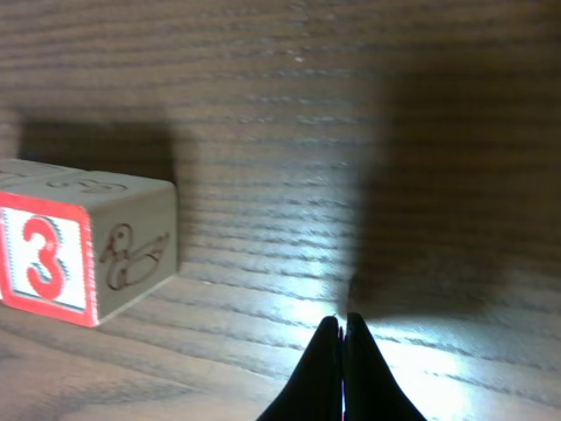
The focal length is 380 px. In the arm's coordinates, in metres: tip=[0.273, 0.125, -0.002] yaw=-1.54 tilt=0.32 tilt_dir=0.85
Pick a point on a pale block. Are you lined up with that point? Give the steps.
Pale block: pixel (85, 237)
Spot straight below the gripper: (344, 326)
Gap right in the picture: about -0.052 m
Gap up in the picture: about 0.031 m
Picture right, in the arm's axes = (cos(yaw), sin(yaw)) = (cos(-1.54), sin(-1.54)) = (0.031, -1.000)
Picture up, in the arm's axes = (-sin(yaw), cos(yaw)) = (1.000, 0.031)
Move = gap right * picture right + gap up * picture up = -0.052 * (0.031, -1.000) + 0.031 * (1.000, 0.031) = (0.029, 0.053) m
Goal = tip + move = (0.273, 0.125) + (0.029, 0.053) = (0.302, 0.178) m
Distance to move = sqrt(0.029^2 + 0.053^2) = 0.060 m
Lined up (within 0.02 m)? 0.060 >= 0.02, so no
